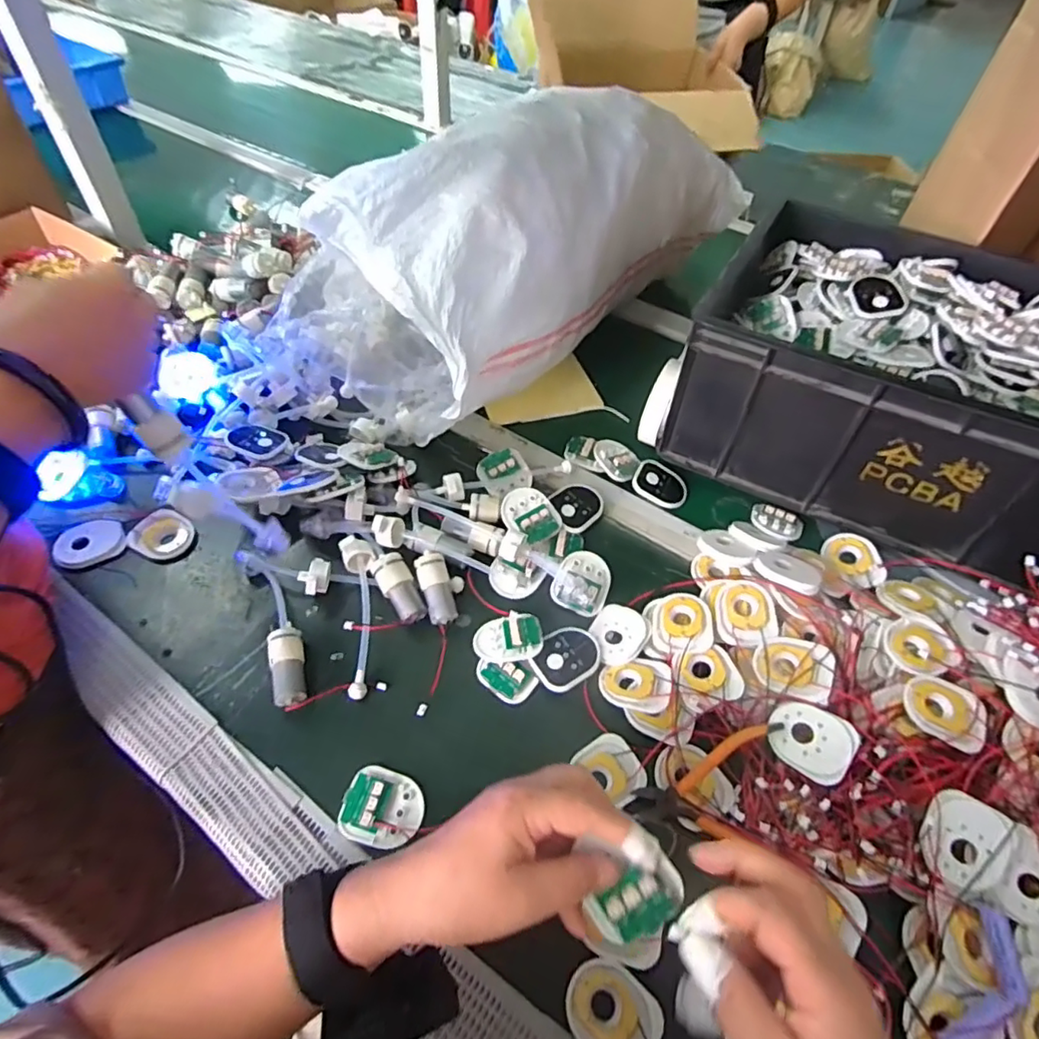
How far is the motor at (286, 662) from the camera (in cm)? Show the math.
Edge pixels: (282, 627), (291, 707)
True size ≈ 6.7 cm
Size in pixels = √((291 - 282)² + (707 - 627)²) = 81 px
Focal length ≈ 590 px
Distance from the camera = focal length · true size / size in pixels = 590 · 6.7 / 81 = 48.8 cm
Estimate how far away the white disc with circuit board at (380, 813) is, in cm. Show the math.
Edge pixels: (338, 811), (425, 811)
True size ≈ 6.4 cm
Size in pixels = 425 - 338 = 87 px
Distance from the camera = focal length · true size / size in pixels = 590 · 6.4 / 87 = 43.4 cm
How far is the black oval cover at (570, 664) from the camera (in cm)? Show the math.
Edge pixels: (537, 678), (594, 638)
True size ≈ 5.8 cm
Size in pixels = √((594 - 537)² + (678 - 638)²) = 70 px
Distance from the camera = focal length · true size / size in pixels = 590 · 5.8 / 70 = 48.9 cm
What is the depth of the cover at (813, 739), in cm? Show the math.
Edge pixels: (769, 718), (852, 763)
True size ≈ 7.1 cm
Size in pixels = √((852 - 769)² + (763 - 718)²) = 94 px
Distance from the camera = focal length · true size / size in pixels = 590 · 7.1 / 94 = 44.6 cm
